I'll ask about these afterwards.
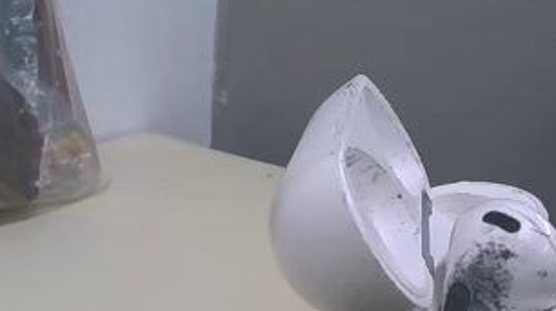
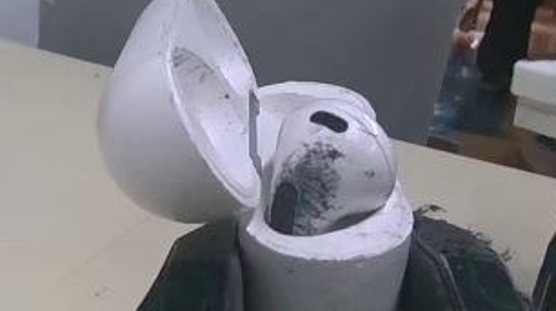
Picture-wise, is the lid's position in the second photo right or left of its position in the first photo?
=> left
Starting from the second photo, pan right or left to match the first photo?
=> left
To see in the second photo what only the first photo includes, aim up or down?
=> up
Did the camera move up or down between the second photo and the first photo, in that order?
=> up
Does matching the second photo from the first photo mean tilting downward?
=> yes
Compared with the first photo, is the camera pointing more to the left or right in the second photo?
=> right
